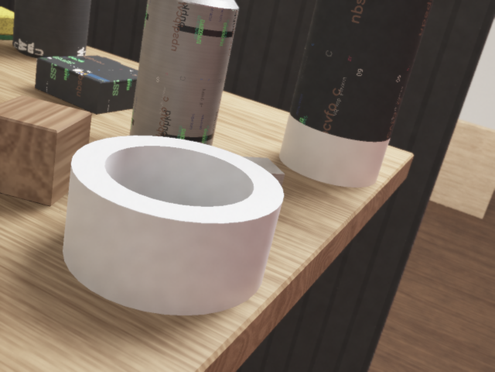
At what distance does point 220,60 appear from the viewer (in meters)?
0.417

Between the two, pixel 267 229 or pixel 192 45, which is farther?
pixel 192 45

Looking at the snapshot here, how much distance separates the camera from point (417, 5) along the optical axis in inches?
16.47

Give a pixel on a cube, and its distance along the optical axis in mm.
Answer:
[39,147], 318 mm

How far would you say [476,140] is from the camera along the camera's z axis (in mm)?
3073

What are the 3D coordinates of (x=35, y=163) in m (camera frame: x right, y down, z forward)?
(-0.119, -0.012, 0.322)

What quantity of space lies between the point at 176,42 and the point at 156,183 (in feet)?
0.392

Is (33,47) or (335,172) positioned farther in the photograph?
(33,47)

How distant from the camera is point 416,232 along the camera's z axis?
90.1 cm

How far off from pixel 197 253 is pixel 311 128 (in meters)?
0.232

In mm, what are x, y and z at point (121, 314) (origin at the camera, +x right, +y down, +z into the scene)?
(-56, 57, 253)

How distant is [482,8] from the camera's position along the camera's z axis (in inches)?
30.77

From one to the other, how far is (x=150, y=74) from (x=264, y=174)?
148 millimetres

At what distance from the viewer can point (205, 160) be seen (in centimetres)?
32.7

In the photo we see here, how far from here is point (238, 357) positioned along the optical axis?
0.273 m

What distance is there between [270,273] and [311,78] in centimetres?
19.6

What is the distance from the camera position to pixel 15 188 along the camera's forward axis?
329mm

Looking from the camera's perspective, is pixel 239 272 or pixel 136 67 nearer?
pixel 239 272
